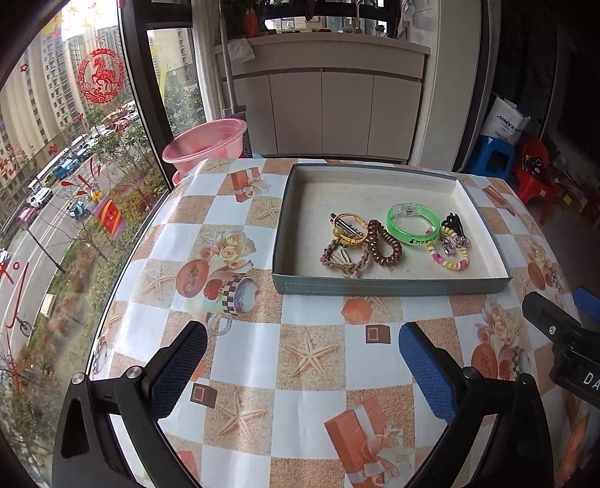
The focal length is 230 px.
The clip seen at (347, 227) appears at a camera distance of 28.4 cm.
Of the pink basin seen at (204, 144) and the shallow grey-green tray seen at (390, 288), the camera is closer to the shallow grey-green tray.
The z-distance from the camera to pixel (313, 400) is 17.5 cm.
